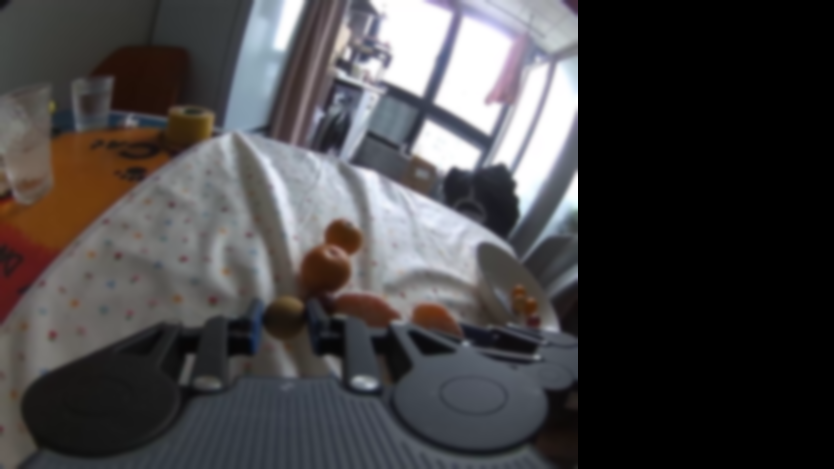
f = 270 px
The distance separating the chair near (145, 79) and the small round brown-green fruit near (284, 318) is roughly 102 centimeters.
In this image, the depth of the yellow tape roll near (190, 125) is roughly 38 centimeters.
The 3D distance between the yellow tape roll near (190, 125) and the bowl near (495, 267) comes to 54 centimeters.
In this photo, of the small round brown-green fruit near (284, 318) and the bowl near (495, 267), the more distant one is the bowl.
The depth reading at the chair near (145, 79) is 75 centimeters.
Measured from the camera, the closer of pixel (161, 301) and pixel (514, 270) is pixel (161, 301).
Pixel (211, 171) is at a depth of 33 centimeters.
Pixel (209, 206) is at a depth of 28 centimeters.
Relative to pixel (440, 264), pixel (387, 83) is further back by 200 centimeters.
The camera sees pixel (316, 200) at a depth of 35 centimeters.
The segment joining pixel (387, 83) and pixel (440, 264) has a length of 275 centimeters.
